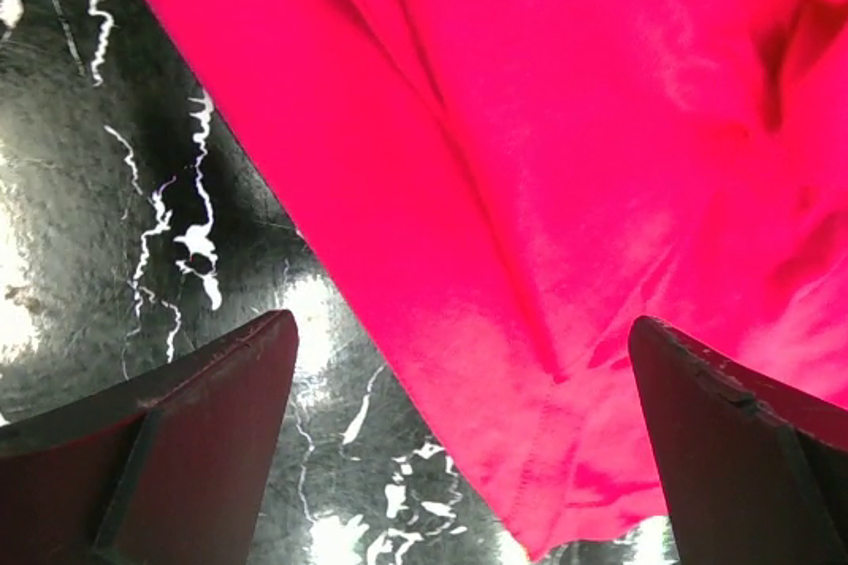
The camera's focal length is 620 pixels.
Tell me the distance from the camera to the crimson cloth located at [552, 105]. 19.2 centimeters.
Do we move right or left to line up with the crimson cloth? Right.
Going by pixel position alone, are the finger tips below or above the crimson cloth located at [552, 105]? Below.
